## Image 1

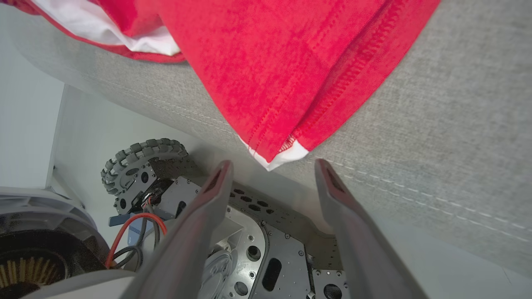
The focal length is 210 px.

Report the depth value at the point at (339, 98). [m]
0.107 metres
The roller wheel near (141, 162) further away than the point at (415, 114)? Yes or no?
Yes
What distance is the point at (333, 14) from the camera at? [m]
0.092 metres
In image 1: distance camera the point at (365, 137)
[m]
0.110 metres
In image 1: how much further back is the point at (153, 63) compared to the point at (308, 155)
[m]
0.036 metres
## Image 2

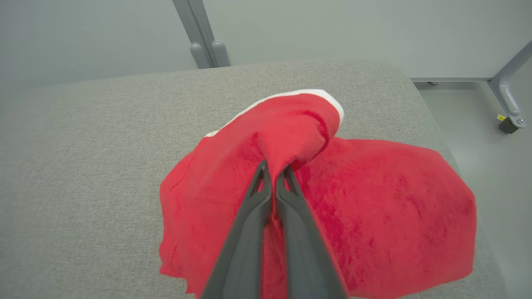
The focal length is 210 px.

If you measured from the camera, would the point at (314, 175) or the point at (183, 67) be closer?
The point at (314, 175)
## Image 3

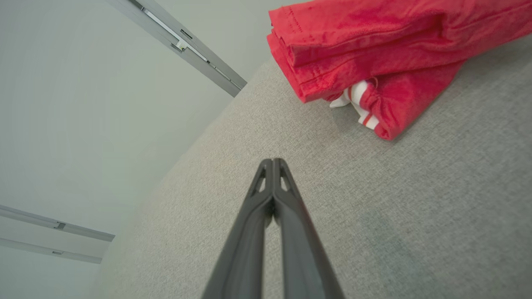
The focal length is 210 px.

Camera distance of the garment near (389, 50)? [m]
0.127 metres
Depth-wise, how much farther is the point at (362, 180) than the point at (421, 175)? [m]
0.022 metres
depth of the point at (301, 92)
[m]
0.152 metres
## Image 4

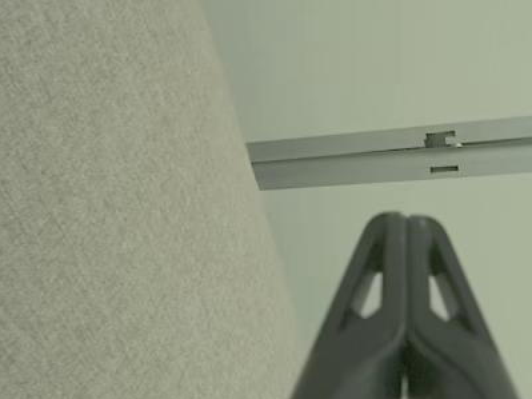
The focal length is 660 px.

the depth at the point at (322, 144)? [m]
0.777 metres
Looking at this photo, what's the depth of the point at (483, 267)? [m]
0.825 metres
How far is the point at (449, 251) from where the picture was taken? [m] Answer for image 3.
0.105 metres
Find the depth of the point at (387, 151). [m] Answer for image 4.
0.771 metres
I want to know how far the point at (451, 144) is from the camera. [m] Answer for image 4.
0.741 metres
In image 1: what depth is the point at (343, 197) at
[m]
0.079 metres
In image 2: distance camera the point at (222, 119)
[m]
0.269 metres
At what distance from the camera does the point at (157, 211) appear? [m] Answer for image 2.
0.217 metres
